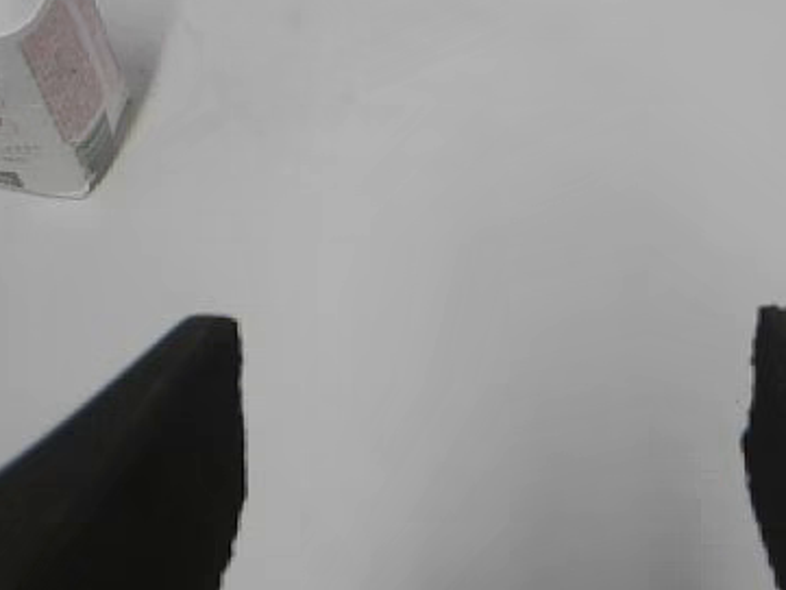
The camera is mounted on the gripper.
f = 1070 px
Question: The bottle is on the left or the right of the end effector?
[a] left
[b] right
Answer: a

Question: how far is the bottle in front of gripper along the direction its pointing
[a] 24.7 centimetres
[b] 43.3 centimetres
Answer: a

